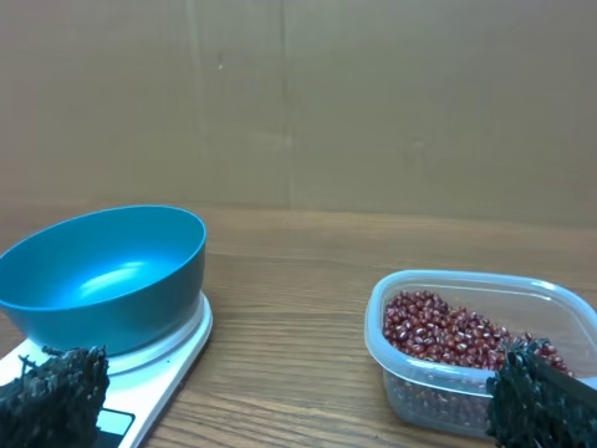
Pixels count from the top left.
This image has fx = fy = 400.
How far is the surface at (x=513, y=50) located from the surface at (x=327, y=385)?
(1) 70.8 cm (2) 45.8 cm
(2) 45.8 cm
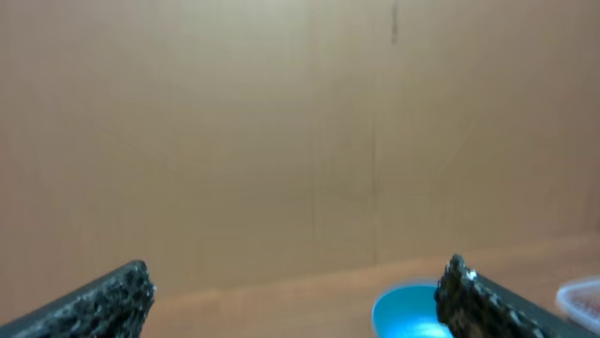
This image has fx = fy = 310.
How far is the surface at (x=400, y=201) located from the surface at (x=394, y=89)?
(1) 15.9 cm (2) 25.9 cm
(2) 25.9 cm
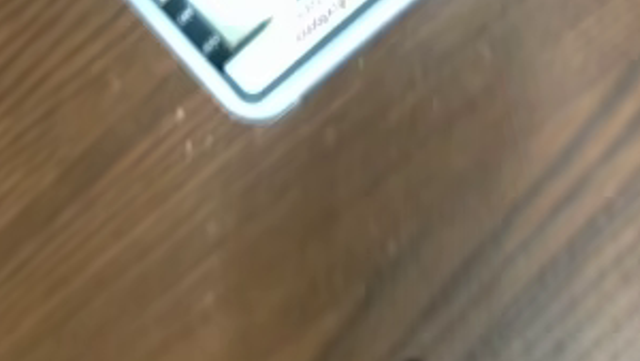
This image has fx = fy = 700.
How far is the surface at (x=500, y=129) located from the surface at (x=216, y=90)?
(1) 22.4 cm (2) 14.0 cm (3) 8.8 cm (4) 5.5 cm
(3) 8.8 cm
